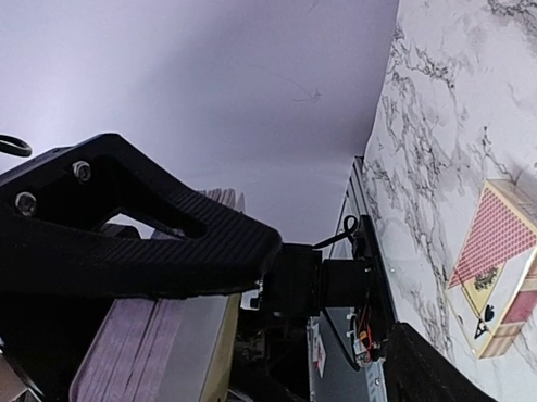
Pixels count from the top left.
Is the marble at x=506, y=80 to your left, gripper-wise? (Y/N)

N

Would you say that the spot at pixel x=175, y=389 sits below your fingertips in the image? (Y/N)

Y.

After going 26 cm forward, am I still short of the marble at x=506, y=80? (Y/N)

N

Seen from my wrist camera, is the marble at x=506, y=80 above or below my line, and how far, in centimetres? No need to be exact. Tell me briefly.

Approximately 4 cm up.

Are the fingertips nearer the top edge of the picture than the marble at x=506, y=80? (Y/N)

N.

